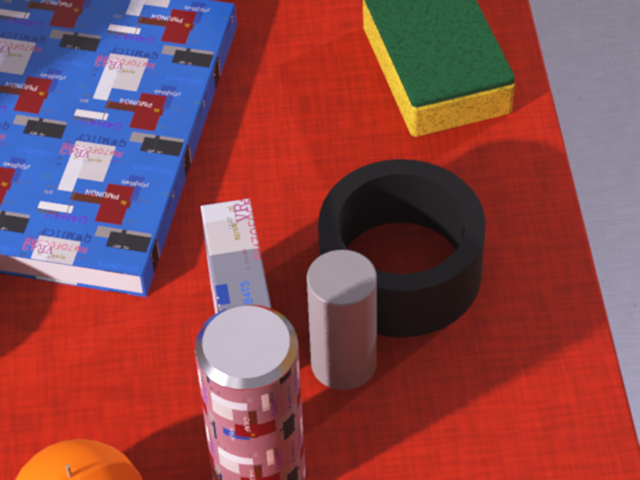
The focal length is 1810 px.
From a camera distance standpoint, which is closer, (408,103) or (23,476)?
(23,476)

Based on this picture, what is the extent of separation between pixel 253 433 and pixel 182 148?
26.8 centimetres

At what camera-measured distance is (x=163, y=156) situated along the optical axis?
45.35 inches

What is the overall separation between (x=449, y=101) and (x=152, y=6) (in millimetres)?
221

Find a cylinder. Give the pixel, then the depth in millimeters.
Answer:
[342,319], 1008 millimeters

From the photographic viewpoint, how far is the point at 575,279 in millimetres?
1111

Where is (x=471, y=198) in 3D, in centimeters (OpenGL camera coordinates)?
(9.1, 2.5, -109.1)

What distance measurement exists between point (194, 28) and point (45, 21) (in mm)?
102

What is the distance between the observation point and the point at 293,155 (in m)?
1.178

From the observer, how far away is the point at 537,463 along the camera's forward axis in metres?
1.032

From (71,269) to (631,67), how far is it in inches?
58.68

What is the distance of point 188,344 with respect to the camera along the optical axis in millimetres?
1089

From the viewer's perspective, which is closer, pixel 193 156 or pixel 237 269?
pixel 237 269

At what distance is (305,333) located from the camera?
109.2cm

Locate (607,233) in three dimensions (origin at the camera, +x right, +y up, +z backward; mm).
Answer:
(364, 8, -2286)

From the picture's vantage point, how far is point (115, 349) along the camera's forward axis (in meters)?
1.088

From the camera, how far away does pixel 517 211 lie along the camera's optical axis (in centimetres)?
114.5

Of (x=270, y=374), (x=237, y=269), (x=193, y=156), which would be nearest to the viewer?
(x=270, y=374)
